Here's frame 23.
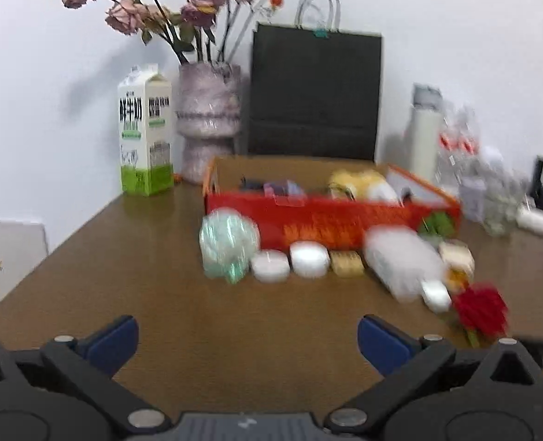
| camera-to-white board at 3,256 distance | 33.5 inches |
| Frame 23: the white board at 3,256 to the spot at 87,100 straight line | 23.2 inches |
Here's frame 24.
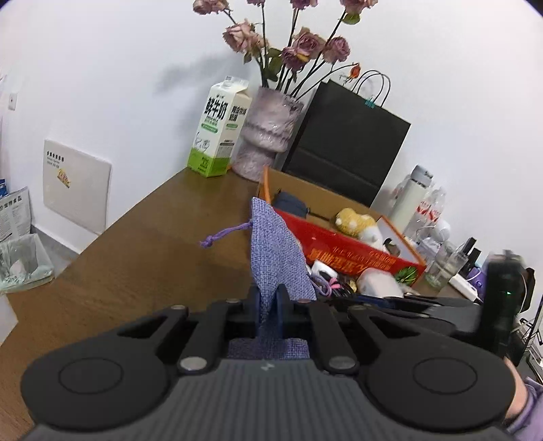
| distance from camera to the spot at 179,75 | 25.1 inches |
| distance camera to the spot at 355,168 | 24.8 inches |
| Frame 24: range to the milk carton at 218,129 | 20.0 inches |
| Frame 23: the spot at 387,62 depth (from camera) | 27.8 inches |
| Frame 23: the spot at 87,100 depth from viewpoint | 28.3 inches |
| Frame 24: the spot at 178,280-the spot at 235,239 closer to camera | the spot at 178,280 |
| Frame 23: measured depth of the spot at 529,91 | 28.2 inches |
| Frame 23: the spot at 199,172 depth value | 26.6 inches |
